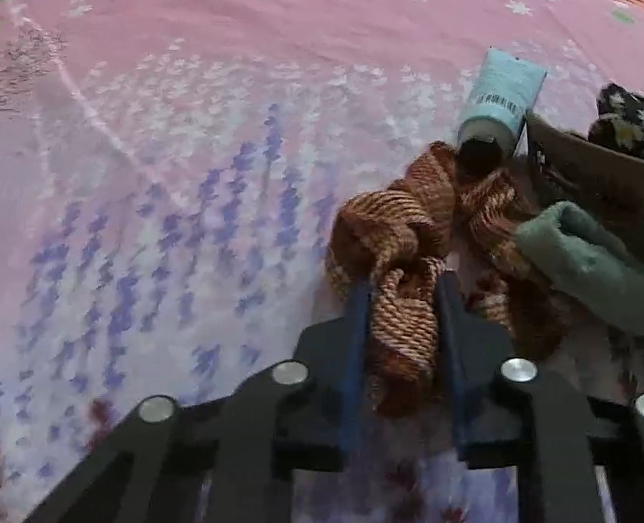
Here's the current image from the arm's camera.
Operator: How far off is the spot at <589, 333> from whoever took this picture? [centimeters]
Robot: About 13.5 cm
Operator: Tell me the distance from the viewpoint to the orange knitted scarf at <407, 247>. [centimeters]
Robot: About 11.9 cm
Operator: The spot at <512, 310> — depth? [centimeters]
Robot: About 12.4 cm
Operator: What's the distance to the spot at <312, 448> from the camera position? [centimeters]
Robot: About 7.1 cm
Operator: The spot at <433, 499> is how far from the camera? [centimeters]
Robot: About 11.6 cm
